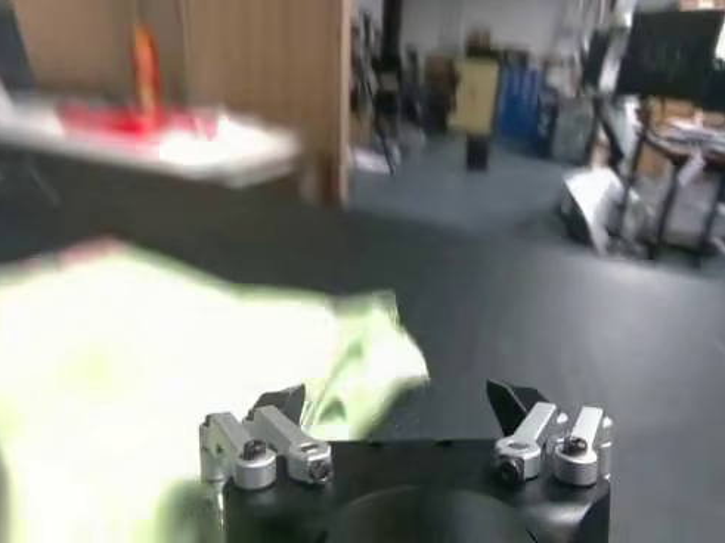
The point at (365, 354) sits 323 mm from the camera.
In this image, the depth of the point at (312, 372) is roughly 299 mm.
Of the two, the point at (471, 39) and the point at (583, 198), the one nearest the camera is the point at (583, 198).
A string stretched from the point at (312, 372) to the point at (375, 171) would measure 4446 mm.
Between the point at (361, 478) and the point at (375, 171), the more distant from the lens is the point at (375, 171).
